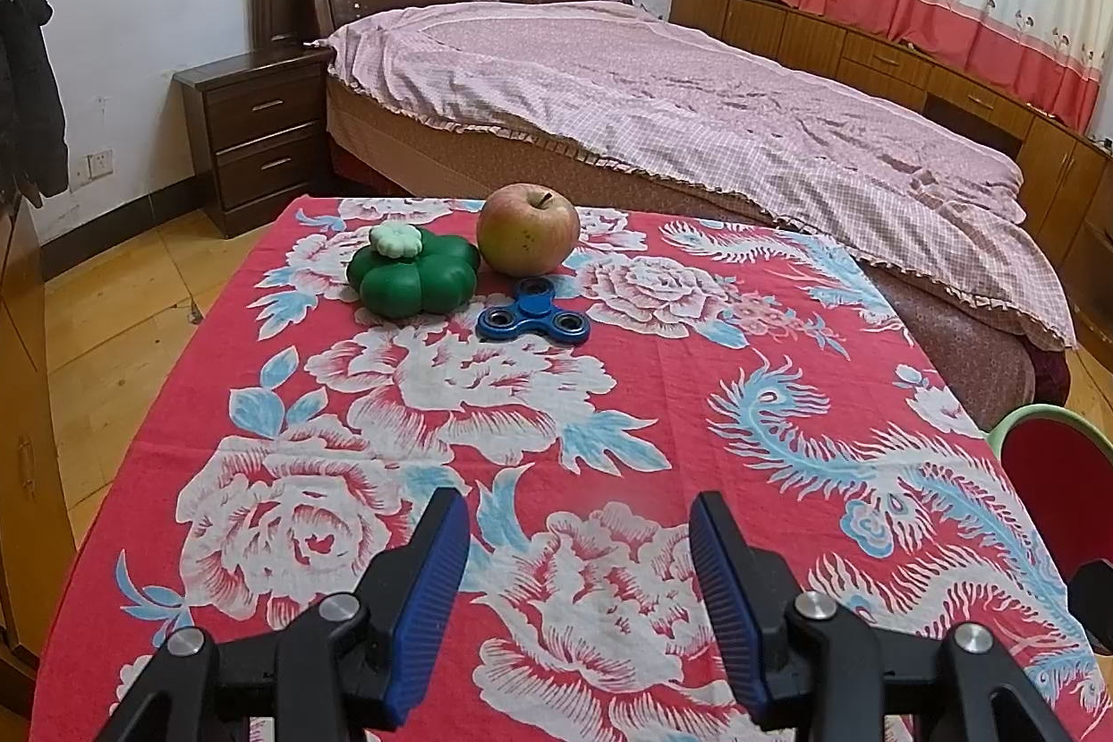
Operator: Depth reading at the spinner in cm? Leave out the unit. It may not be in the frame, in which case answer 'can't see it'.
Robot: 35.7
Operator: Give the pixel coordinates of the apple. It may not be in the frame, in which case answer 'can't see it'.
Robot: (526, 227)
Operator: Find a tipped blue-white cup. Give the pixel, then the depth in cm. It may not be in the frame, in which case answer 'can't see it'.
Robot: can't see it
